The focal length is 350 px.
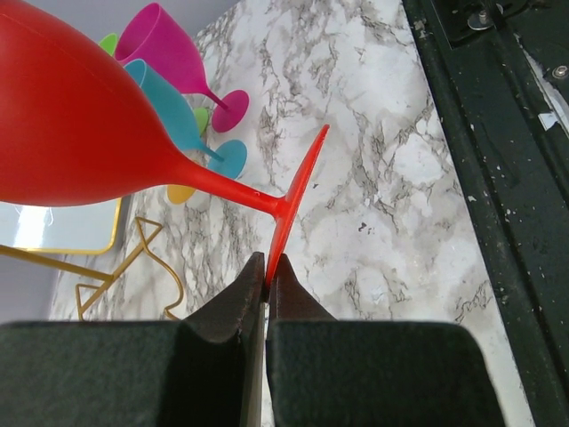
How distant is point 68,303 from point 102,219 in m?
0.179

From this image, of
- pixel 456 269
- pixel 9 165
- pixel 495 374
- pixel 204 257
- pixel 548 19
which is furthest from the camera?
pixel 204 257

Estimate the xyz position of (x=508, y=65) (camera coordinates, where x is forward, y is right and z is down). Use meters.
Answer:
(0.314, 0.201, -0.139)

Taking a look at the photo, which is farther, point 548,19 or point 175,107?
point 175,107

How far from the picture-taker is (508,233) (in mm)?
268

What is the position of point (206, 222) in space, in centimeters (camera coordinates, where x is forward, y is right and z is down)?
(47.3, -11.0, 0.7)

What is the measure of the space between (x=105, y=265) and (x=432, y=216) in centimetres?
52.2

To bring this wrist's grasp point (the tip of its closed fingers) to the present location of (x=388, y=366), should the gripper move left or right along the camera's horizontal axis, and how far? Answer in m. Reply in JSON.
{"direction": "right", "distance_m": 0.016}

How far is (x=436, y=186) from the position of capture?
0.312 metres

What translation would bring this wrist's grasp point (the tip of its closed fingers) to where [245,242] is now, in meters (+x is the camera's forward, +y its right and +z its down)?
(0.271, -0.043, 0.011)

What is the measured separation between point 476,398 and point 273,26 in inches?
24.35

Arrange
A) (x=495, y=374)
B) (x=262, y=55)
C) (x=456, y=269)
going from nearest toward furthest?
(x=495, y=374)
(x=456, y=269)
(x=262, y=55)

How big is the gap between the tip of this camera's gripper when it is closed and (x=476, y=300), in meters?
0.194

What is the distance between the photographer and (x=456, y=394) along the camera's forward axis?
0.029 metres

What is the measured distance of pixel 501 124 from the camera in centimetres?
30.0

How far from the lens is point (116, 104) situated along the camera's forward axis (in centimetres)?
12.4

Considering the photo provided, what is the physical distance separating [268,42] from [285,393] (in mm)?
594

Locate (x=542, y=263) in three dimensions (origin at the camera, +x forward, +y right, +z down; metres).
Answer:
(0.249, 0.184, 0.033)

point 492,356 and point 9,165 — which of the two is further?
point 492,356

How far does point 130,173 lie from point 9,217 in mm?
539

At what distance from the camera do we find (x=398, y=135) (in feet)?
1.157

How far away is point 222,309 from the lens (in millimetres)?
87

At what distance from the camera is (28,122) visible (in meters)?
0.112

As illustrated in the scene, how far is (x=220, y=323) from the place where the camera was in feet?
0.254

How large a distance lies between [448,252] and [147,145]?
0.248m

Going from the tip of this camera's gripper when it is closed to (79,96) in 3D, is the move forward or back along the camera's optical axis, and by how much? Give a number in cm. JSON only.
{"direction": "back", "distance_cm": 3.2}

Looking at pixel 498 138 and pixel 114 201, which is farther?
pixel 114 201
